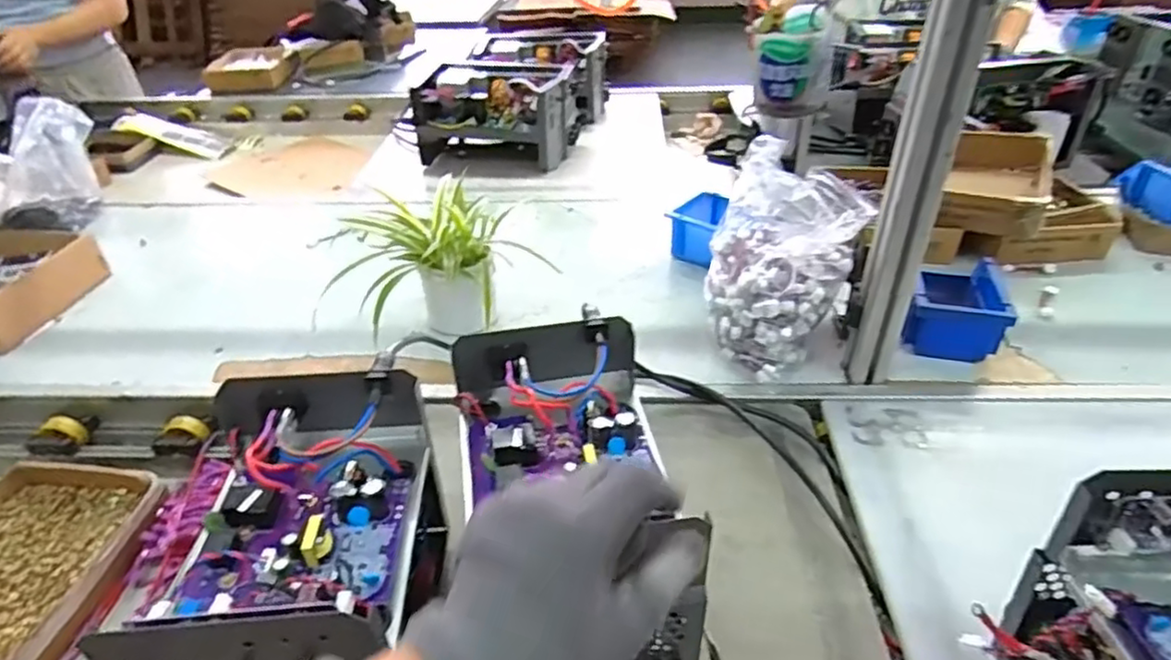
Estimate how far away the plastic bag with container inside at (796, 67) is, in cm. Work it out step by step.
Opposite edges: (797, 4), (796, 117)
Real span ≈ 9.3 cm
Span in the image = √((797 - 796)² + (117 - 4)²) = 113 px
Focal length ≈ 680 px
Depth = focal length · real span / span in the image = 680 · 9.3 / 113 = 56.0 cm
